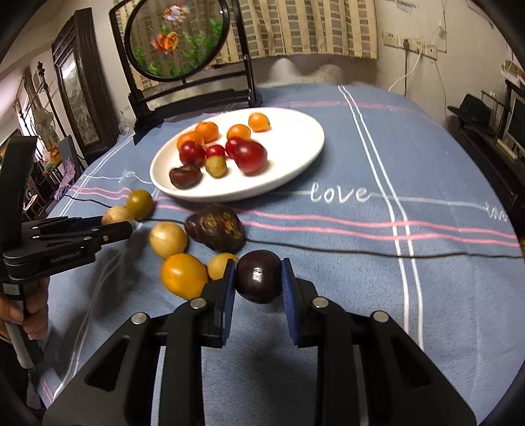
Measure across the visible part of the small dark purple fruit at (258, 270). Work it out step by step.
True size: about 3.1 cm
Edge pixels: (258, 250), (258, 303)
Size in the image = 303 - 250 = 53 px
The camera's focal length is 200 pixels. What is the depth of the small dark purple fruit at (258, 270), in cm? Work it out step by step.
Distance from the camera = focal length * true size / size in the image = 200 * 3.1 / 53 = 11.7 cm
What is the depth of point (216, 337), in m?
0.062
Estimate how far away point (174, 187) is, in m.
0.247
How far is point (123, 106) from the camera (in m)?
1.162
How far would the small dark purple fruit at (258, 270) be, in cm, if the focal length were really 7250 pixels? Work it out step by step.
Distance from the camera = focal length * true size / size in the image = 7250 * 3.1 / 53 = 424.1 cm
